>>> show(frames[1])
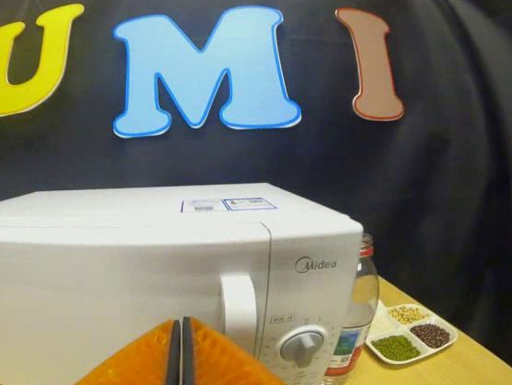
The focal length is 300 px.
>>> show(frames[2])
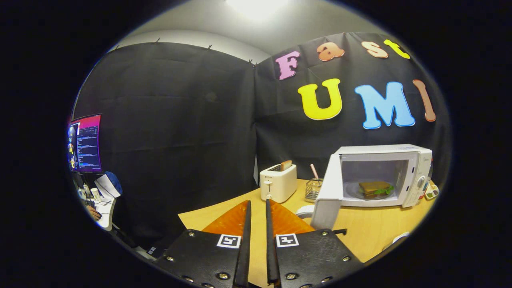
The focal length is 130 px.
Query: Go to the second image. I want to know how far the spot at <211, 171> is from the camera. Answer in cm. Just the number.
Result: 88.0
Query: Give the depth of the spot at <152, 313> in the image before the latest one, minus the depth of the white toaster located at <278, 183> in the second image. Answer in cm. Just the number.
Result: -35.0
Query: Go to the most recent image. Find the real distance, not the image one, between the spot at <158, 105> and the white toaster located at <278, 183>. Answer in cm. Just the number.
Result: 88.2
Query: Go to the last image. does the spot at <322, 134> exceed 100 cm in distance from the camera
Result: no
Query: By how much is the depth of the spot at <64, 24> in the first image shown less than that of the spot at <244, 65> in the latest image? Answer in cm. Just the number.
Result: 61.4
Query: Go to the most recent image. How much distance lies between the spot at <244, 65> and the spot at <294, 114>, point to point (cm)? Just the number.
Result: 84.6
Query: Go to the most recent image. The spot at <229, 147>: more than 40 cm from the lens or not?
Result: yes
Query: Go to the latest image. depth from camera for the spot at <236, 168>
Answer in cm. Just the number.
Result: 100.2
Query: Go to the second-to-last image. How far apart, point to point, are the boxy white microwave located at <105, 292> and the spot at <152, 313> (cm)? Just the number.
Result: 3.6
